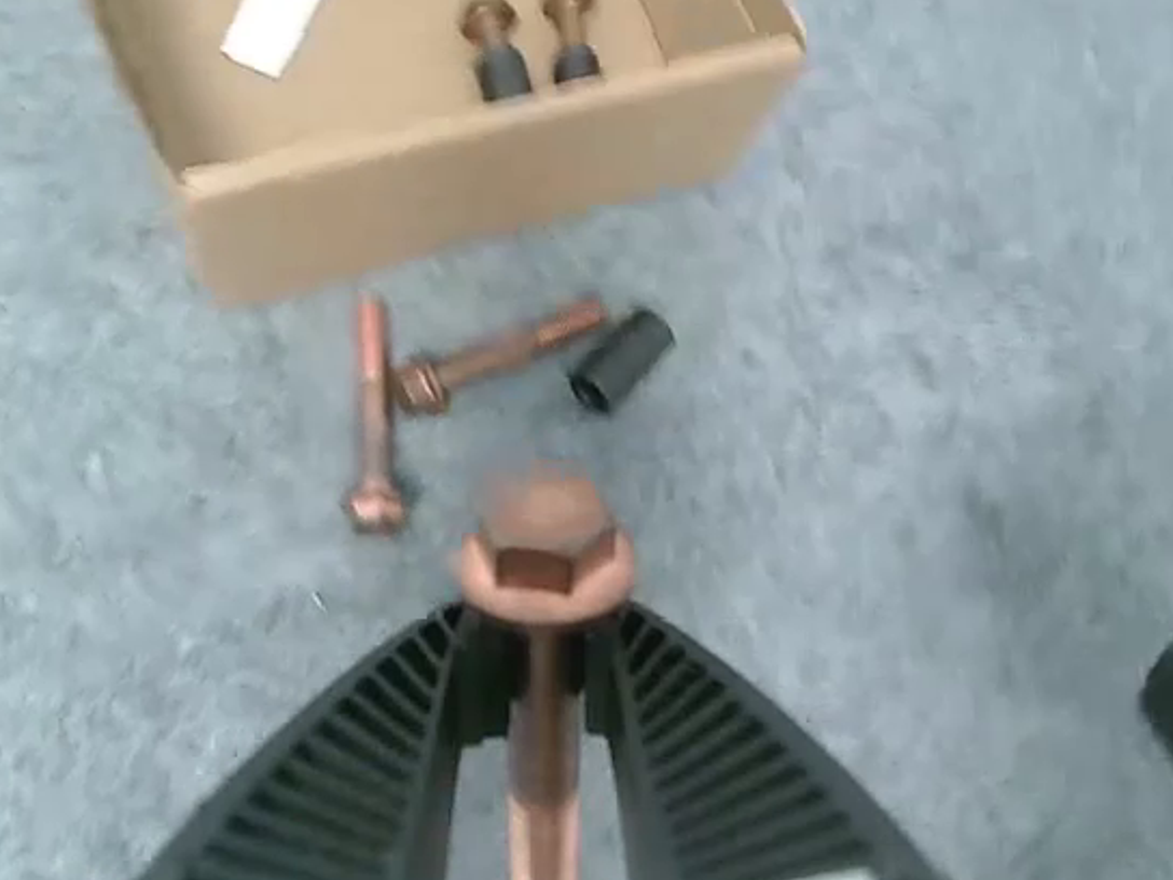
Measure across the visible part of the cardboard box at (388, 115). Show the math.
Actual size ≈ 20.1 cm
Endpoints: (141, 115), (762, 115)
Size in the image = 762 − 141 = 621 px
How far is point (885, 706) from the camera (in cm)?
31.5
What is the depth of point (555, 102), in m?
0.271
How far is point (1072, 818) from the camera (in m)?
0.319
